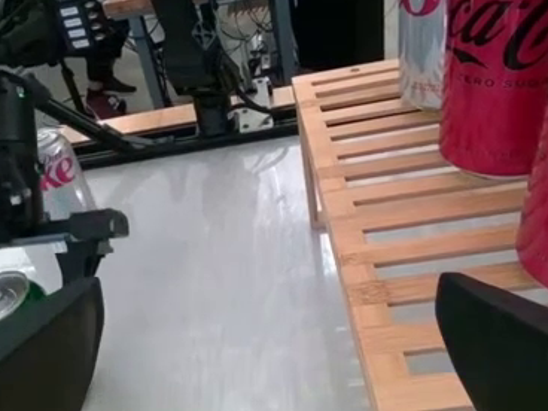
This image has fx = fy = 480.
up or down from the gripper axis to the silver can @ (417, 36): up
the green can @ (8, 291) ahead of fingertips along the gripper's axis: 0.232 m
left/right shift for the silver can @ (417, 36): right by 0.117 m
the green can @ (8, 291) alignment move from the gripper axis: left by 0.180 m, then down by 0.124 m
